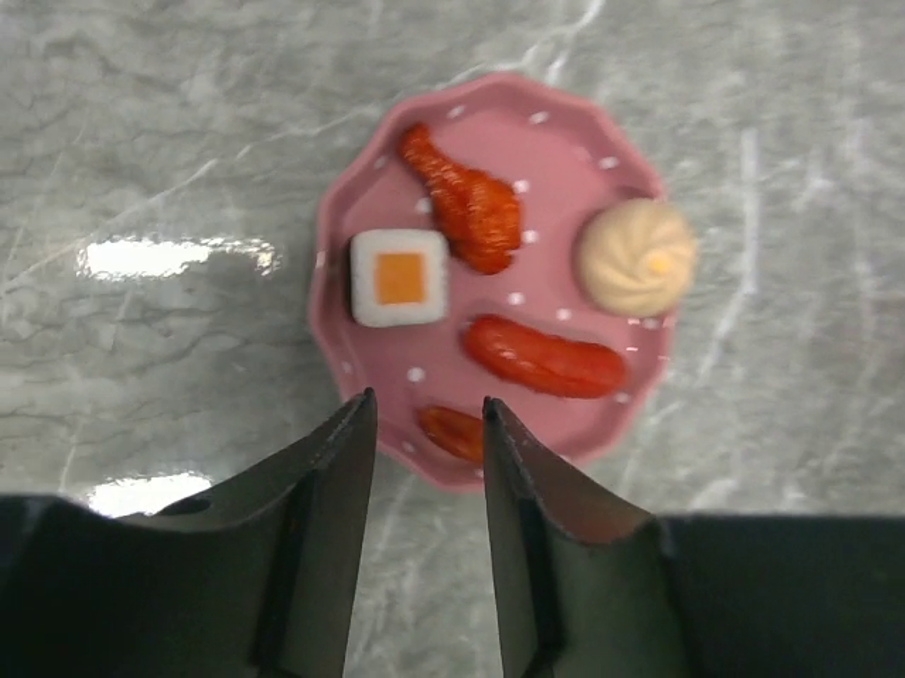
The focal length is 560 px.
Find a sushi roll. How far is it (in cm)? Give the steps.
Position in the image: (398, 264)
Endpoints: (399, 229), (399, 325)
Span in pixels = 325 - 229 = 96 px
Actual span ≈ 4.0 cm
Distance = focal length × actual span / span in pixels = 560 × 4.0 / 96 = 23.3 cm
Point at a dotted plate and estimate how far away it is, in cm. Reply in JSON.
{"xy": [545, 140], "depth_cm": 27.4}
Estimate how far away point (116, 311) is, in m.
0.221
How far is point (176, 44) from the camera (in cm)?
21.8
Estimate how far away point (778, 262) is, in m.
0.358
